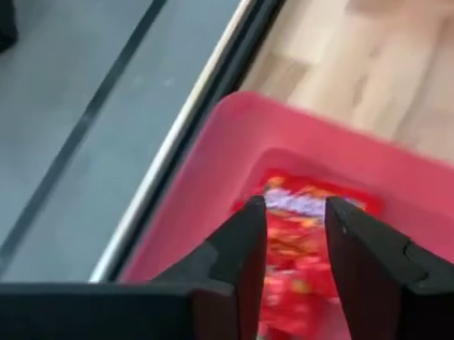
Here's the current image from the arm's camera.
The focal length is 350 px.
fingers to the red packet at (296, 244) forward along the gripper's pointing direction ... 82 millimetres
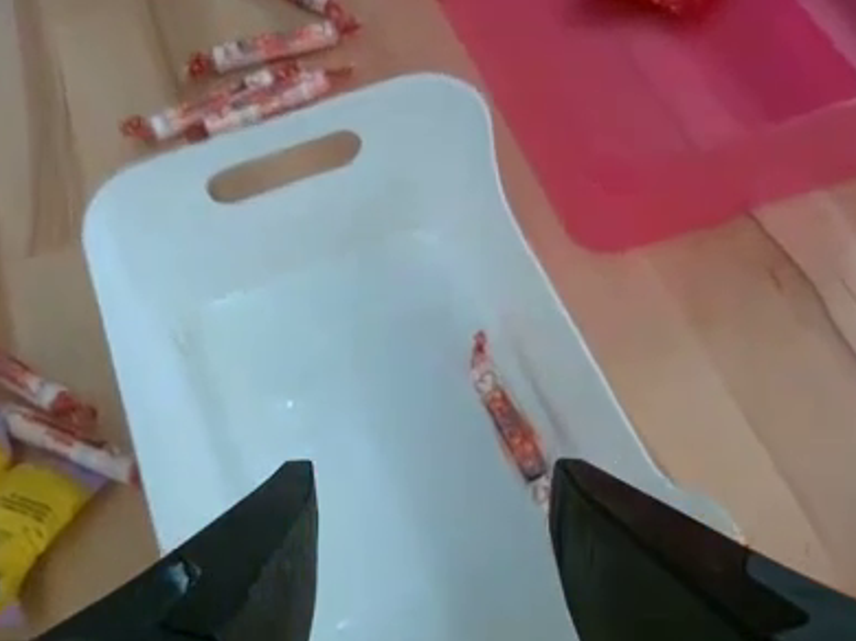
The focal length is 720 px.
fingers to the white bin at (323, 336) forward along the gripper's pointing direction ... 183 millimetres
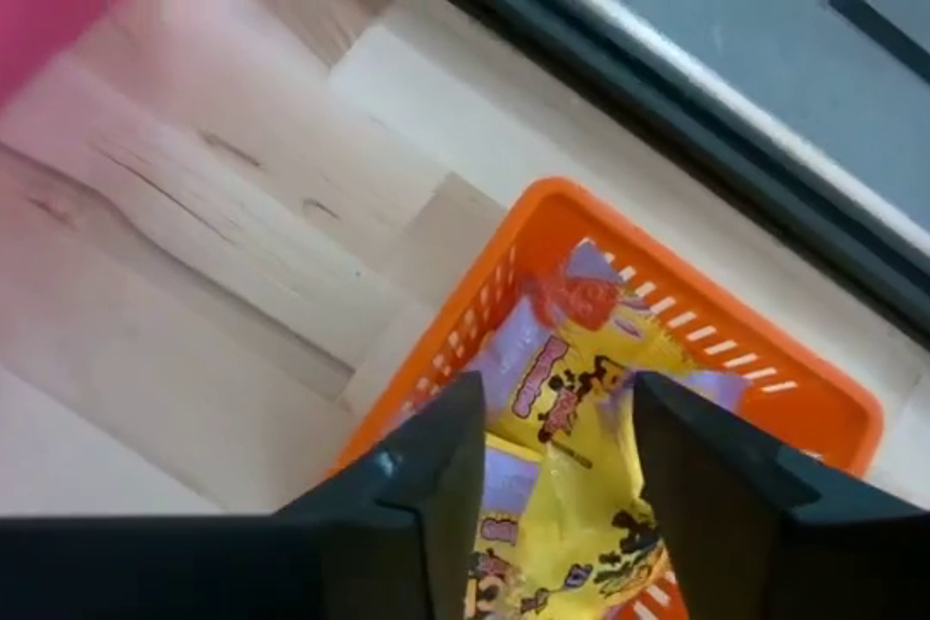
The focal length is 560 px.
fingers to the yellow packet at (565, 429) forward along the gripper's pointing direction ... 32 millimetres
